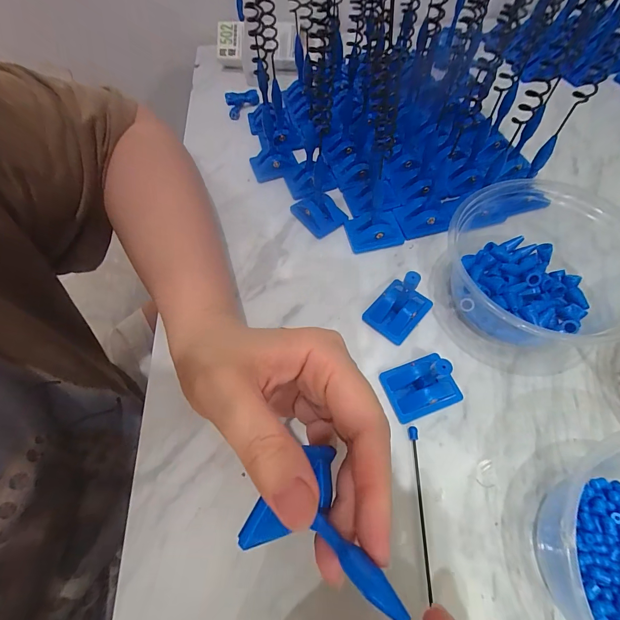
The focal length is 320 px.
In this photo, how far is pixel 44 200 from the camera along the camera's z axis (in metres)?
0.22

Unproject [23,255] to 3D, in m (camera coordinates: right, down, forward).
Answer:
(-0.205, -0.039, 0.232)

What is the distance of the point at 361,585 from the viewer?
4.40 inches

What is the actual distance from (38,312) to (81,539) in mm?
205

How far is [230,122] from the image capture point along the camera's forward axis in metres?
0.37

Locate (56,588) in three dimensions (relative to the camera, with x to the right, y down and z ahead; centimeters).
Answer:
(-20.6, 22.7, 26.3)

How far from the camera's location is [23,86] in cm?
21.6

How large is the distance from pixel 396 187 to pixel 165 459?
0.28 metres

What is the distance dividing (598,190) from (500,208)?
3.90 inches

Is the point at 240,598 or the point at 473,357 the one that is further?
the point at 473,357

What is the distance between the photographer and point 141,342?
435 millimetres

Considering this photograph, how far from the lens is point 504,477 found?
0.624 ft

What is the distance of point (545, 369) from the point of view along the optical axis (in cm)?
21.8

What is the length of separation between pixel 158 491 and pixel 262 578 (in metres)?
0.08

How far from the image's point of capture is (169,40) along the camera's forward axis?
0.50m

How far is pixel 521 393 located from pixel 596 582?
95 mm

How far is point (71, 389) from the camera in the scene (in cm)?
28.0

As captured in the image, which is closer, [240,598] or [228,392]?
[228,392]

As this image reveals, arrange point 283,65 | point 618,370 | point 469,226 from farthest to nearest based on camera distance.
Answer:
point 283,65 > point 469,226 > point 618,370

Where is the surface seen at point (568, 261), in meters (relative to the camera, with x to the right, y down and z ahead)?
(0.206, -0.038, 0.257)

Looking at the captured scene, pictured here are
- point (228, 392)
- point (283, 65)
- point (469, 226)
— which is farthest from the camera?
point (283, 65)

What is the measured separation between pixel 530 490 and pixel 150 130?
0.35m

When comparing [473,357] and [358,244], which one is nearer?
[473,357]
